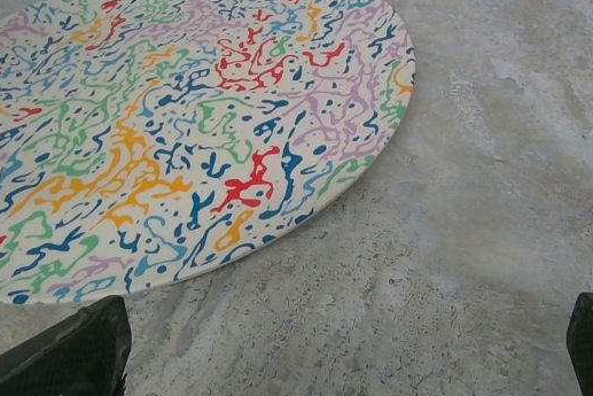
- gap between jaw tips and the round speckled plate seen at 165,121, in cm? Roughly is fine.
- Approximately 15 centimeters.
